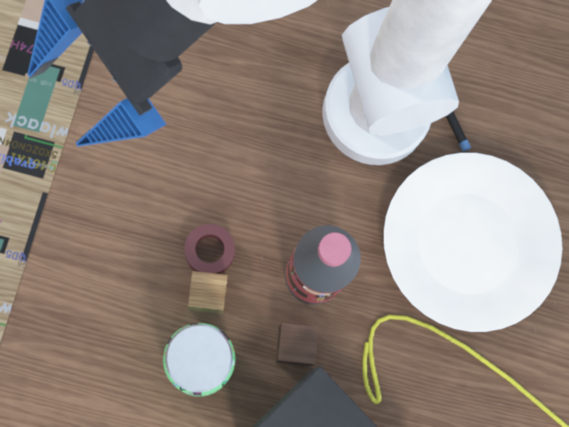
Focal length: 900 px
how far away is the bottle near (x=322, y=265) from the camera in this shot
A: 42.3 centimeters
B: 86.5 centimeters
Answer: B
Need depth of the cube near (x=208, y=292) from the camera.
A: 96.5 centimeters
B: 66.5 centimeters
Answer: A
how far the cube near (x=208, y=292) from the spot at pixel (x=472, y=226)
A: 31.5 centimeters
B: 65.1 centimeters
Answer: A
